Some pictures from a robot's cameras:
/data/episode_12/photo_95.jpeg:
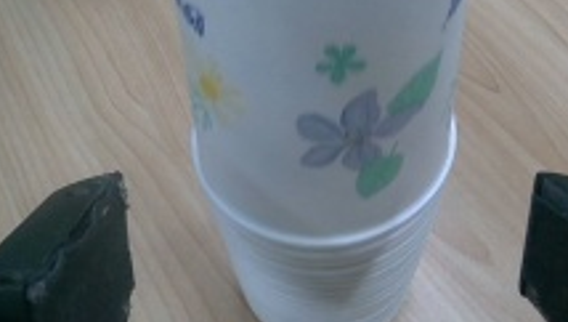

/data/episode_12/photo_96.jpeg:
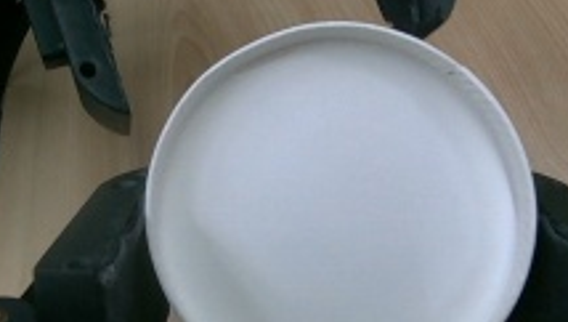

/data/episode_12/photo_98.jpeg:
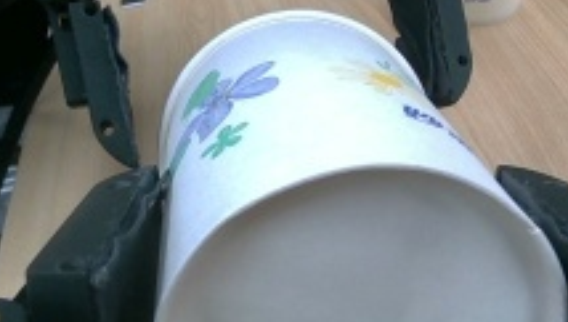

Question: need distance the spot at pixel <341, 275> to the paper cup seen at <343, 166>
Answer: 1.4 cm.

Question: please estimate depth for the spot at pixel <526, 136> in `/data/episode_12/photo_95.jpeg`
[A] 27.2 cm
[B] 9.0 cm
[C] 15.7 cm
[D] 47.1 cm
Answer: A

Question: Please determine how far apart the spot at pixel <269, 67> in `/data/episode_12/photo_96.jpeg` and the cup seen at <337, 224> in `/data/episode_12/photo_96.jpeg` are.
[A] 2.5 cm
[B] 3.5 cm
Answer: A

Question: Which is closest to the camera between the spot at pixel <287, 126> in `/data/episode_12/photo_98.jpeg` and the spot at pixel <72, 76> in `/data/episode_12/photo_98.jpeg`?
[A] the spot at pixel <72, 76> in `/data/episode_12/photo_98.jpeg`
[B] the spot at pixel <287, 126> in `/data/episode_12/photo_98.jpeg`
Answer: B

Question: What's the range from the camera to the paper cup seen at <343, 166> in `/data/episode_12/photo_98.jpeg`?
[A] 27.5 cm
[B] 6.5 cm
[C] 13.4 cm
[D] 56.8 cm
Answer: B

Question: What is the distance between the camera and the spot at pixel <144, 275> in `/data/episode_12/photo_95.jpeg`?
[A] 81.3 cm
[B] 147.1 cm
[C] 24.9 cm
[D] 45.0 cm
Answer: C

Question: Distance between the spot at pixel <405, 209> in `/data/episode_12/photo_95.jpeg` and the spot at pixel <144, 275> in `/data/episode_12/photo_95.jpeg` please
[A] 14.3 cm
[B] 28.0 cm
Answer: A

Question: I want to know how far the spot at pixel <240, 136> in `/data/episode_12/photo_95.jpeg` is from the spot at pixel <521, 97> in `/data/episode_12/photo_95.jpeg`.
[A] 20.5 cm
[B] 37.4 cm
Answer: A

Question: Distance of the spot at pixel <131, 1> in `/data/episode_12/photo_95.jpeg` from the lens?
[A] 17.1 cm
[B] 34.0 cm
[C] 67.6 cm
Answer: B

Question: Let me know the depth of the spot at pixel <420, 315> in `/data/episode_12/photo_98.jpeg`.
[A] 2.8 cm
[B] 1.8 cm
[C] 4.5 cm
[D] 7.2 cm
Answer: D

